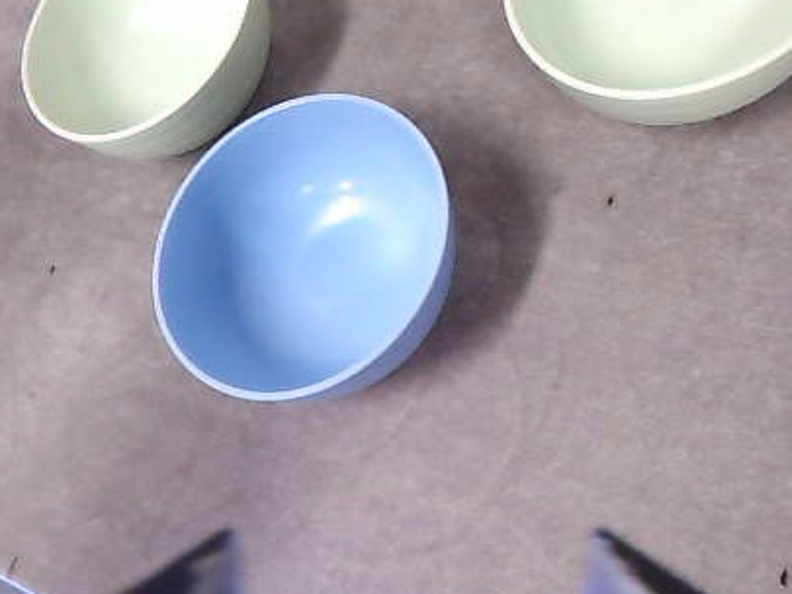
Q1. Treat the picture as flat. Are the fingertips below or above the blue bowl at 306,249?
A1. below

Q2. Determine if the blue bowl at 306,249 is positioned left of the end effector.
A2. yes

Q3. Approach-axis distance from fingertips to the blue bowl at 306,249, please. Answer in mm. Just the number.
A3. 301

